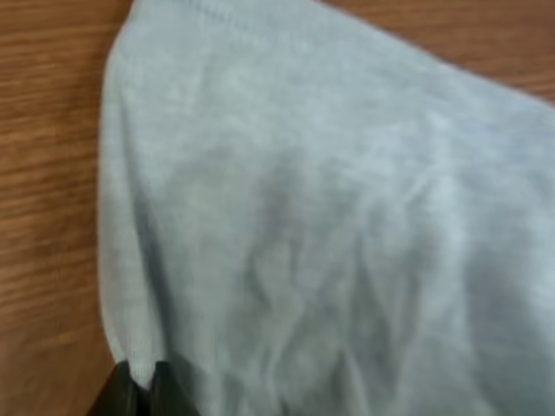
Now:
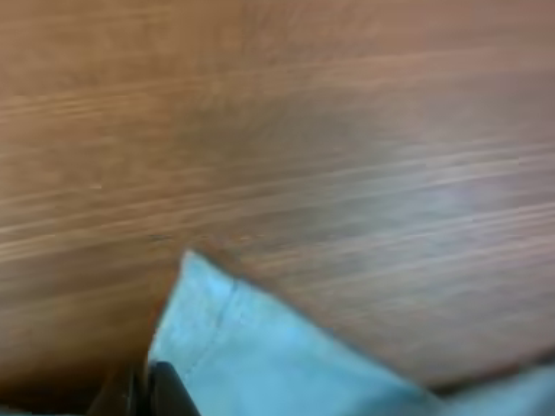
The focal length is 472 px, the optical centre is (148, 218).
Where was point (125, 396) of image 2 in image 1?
on the gripper
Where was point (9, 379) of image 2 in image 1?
out of view
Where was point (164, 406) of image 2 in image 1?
on the gripper
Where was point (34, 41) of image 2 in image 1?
out of view
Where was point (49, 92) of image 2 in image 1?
out of view
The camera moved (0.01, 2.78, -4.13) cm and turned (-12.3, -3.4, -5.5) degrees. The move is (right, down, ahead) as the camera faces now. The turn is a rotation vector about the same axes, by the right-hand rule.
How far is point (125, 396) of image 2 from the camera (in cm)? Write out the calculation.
In image 1: it moves with the camera, so can't triangulate
Estimated depth ≈ 7.6 cm
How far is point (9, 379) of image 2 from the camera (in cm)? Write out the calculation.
In image 1: out of view, so can't triangulate
Estimated depth ≈ 14.5 cm
